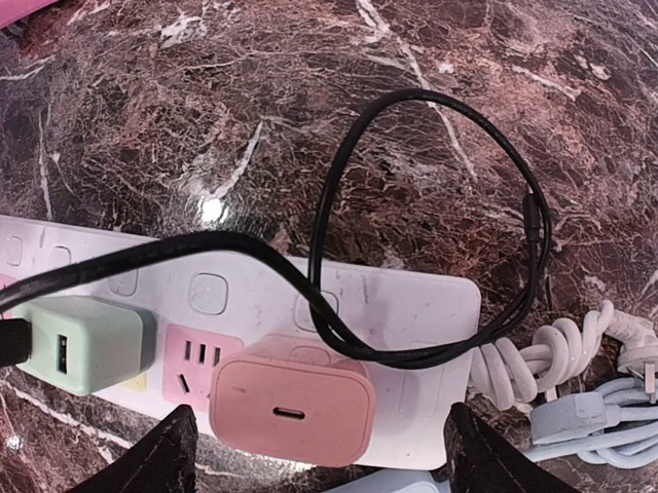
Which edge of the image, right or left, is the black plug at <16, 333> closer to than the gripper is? left
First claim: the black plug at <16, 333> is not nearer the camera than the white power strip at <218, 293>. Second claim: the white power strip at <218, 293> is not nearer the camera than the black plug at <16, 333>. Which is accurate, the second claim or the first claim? the second claim
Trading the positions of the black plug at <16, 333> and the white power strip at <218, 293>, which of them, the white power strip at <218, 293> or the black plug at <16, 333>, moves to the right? the black plug
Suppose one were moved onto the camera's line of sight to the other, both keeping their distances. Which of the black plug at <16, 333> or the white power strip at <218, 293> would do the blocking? the black plug
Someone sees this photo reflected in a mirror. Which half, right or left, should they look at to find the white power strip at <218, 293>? right
